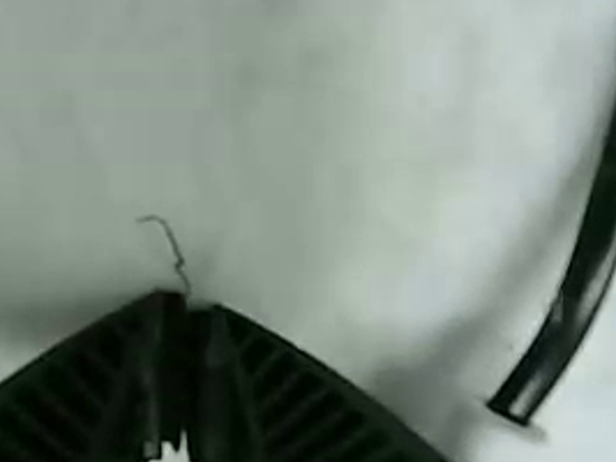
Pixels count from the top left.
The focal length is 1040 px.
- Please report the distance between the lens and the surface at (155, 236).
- Approximately 14.0 cm.
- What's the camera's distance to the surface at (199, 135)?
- Maybe 13.6 cm.
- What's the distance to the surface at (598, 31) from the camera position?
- About 14.1 cm.
